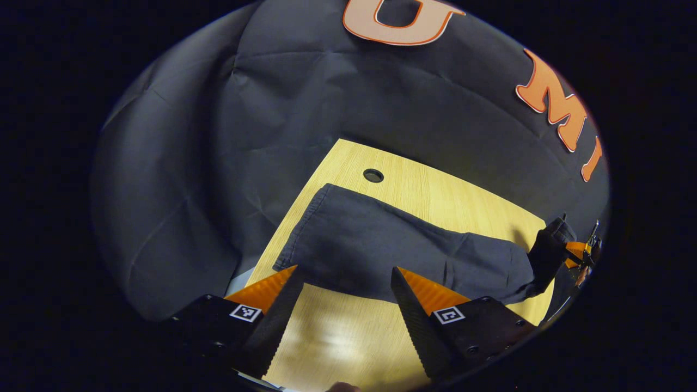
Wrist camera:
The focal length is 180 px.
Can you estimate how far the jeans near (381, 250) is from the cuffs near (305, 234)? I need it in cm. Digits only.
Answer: 11.4
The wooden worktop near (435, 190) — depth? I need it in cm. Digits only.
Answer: 37.1
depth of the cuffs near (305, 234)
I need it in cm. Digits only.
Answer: 23.6
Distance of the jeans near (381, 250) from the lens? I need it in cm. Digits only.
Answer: 24.3
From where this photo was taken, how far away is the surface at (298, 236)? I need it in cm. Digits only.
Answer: 23.2
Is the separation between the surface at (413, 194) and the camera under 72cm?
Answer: yep
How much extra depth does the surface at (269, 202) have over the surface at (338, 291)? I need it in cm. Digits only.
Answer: 39.4
